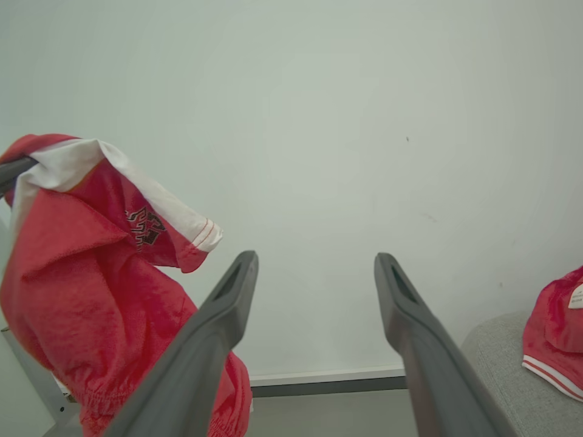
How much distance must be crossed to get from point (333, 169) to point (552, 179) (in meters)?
0.418

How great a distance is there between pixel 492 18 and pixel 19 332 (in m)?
0.716

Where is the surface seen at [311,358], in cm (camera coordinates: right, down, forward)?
(5.0, 36.4, 74.1)

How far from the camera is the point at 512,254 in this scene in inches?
21.97

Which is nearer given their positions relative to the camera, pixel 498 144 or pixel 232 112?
pixel 498 144

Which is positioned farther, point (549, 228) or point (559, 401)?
point (549, 228)

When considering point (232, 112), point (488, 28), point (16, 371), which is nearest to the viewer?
point (488, 28)

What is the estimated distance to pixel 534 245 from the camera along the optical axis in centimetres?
54.3

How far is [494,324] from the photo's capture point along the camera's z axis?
0.381 meters

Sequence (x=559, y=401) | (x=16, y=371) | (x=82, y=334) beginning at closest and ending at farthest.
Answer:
1. (x=82, y=334)
2. (x=559, y=401)
3. (x=16, y=371)

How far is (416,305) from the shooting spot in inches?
3.08

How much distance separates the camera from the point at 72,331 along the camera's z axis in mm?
185

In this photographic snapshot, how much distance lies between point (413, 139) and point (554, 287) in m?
0.365

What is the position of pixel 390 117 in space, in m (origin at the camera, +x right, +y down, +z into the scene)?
(0.187, -0.192, 0.561)

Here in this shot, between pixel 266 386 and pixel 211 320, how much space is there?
33.06 inches

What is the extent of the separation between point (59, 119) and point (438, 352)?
92.8 centimetres

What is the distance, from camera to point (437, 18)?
50.4 centimetres

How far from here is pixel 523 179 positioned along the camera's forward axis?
0.523 metres

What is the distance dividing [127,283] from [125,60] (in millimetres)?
623

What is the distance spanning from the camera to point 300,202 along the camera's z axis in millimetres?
646

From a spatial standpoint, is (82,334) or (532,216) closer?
(82,334)

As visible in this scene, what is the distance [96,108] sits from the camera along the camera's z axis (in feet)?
2.330

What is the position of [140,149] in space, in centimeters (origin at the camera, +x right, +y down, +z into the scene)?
(-33.8, -15.4, 71.0)
